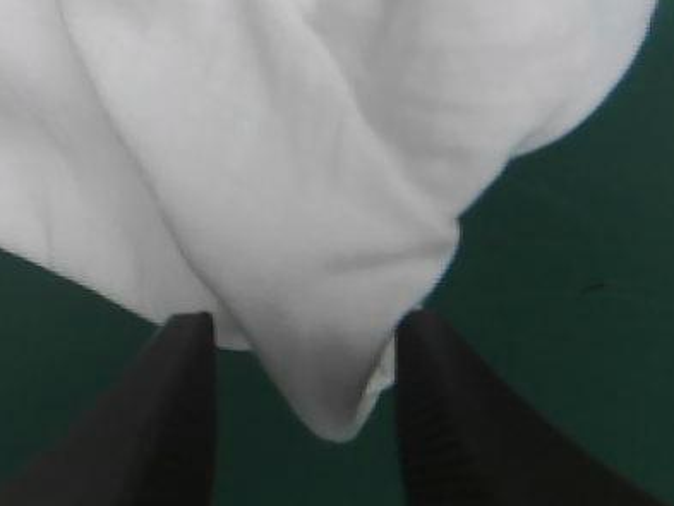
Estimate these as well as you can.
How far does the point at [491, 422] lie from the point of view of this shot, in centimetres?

9.1 centimetres

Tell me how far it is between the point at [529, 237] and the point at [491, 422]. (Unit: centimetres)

7.5 centimetres

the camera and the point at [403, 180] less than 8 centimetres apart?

No

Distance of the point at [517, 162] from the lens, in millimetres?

152 millimetres

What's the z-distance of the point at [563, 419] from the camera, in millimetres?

180 millimetres

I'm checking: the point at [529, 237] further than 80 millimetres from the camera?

Yes

